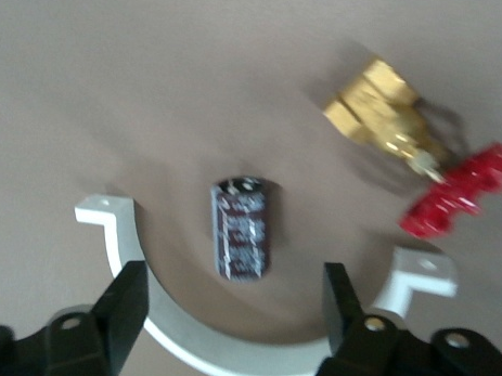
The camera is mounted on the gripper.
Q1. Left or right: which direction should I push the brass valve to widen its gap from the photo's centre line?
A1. right

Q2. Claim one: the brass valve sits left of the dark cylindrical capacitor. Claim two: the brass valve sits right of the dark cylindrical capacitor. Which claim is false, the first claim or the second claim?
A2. the first claim

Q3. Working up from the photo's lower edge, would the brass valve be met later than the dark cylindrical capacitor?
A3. yes

